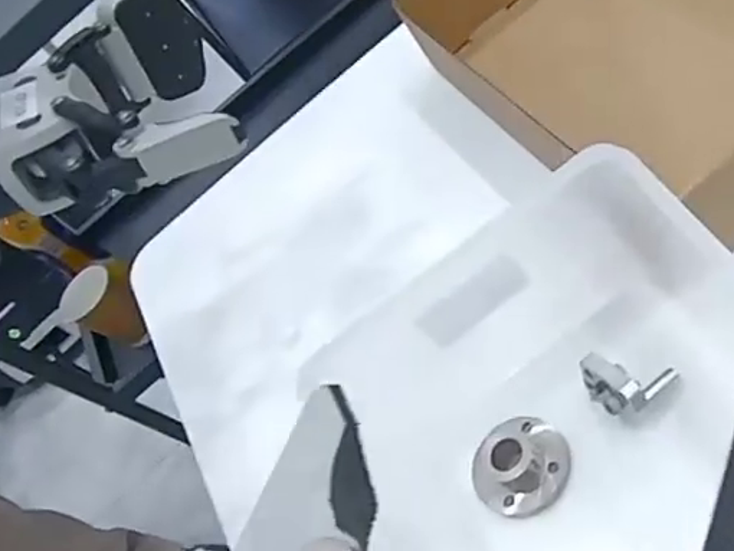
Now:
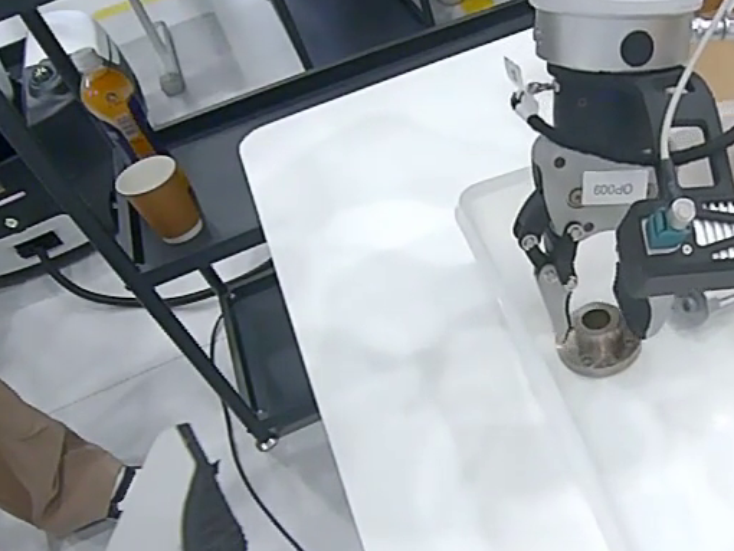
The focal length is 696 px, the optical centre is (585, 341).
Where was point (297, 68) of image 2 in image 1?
[234, 82]
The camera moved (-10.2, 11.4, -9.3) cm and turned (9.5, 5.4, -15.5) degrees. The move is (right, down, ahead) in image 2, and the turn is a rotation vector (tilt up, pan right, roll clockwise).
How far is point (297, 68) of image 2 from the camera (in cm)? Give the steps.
In image 1: (234, 82)
Lens distortion: too large to triangulate
Depth by eye ≈ 198.3 cm
